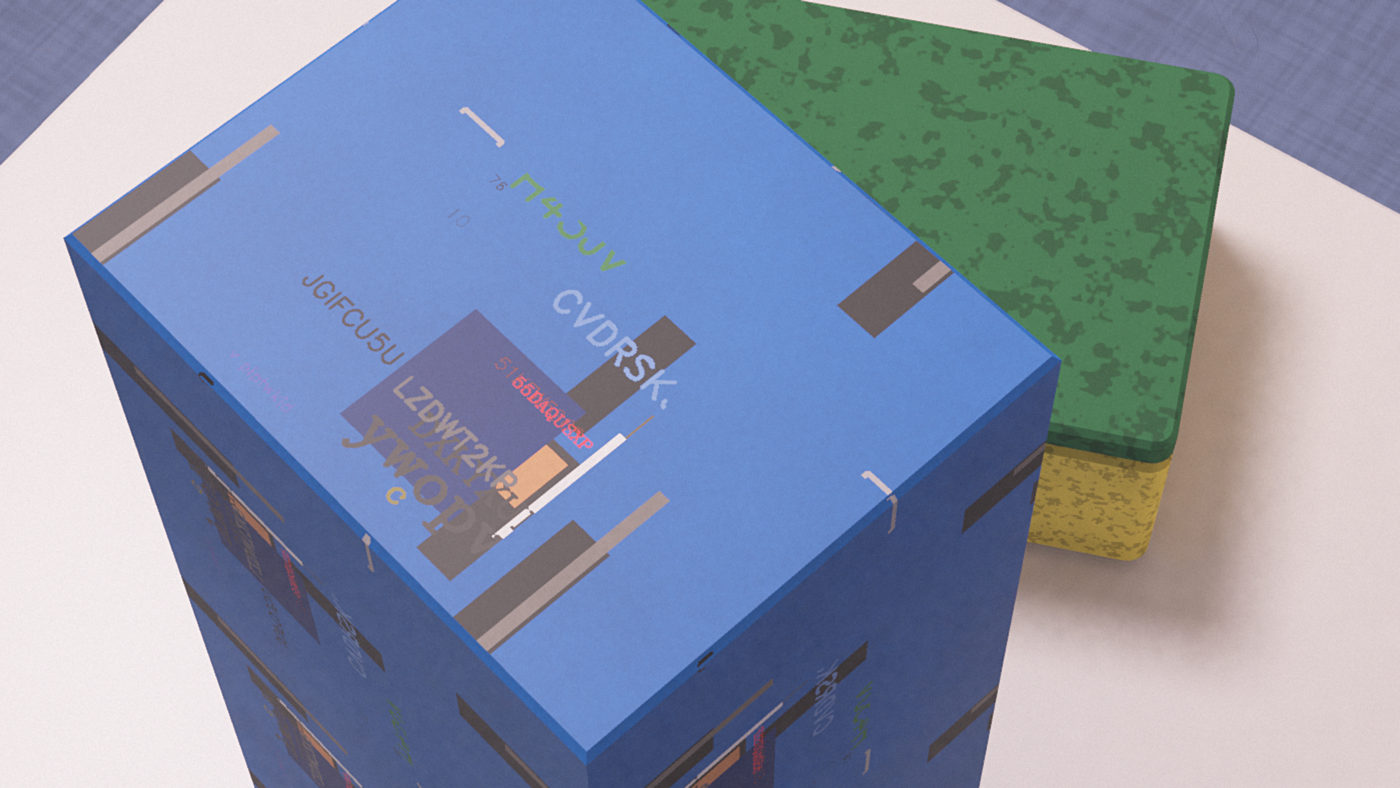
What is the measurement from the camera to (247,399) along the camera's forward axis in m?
0.302

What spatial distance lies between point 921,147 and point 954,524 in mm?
169

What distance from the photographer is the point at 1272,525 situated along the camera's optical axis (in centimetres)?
48.4

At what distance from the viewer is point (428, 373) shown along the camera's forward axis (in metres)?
0.303

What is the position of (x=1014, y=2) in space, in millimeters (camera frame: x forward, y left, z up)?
(1641, -175, 218)

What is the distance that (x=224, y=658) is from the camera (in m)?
0.394

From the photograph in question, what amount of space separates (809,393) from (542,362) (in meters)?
0.028

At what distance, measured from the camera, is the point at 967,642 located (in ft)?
1.146

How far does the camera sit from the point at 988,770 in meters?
0.462

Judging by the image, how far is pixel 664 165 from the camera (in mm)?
316

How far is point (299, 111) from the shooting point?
320 mm

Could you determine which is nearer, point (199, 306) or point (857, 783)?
point (199, 306)

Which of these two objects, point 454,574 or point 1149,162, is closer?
point 454,574

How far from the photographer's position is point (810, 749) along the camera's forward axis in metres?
0.332

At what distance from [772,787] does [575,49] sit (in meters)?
0.085

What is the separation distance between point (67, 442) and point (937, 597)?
21.2 cm

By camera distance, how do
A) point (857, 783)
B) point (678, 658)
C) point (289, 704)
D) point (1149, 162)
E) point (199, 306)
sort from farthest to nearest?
1. point (1149, 162)
2. point (289, 704)
3. point (857, 783)
4. point (199, 306)
5. point (678, 658)

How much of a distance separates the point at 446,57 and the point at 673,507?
6.2cm

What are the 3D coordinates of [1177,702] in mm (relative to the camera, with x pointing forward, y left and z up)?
(468, -76, -49)

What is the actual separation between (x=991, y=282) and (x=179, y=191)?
0.178 metres

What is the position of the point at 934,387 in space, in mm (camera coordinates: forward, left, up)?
(302, -24, 1)

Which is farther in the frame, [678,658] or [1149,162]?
[1149,162]

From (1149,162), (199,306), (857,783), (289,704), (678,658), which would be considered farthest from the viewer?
(1149,162)
